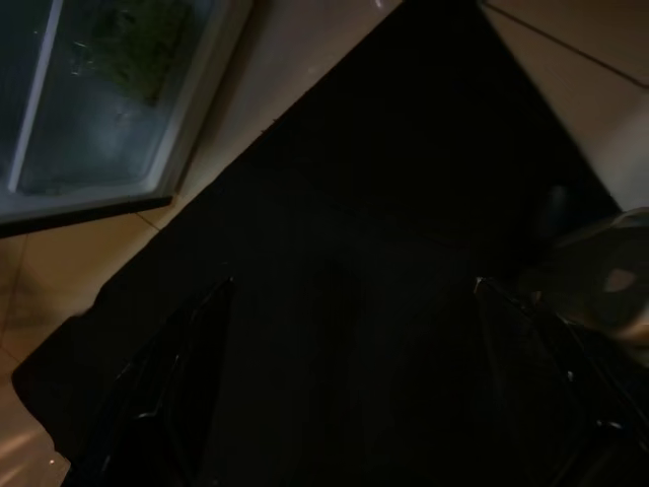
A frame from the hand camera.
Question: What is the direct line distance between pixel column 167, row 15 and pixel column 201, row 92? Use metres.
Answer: They're about 0.13 m apart.

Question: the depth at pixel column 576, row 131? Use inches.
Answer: The depth is 20 in.

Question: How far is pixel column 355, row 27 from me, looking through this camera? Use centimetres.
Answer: Approximately 56 cm.

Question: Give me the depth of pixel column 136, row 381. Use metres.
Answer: It's about 0.07 m away.

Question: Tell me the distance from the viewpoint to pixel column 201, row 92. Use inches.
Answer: The camera is 24 in from pixel column 201, row 92.

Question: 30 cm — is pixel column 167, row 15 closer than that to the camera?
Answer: nope

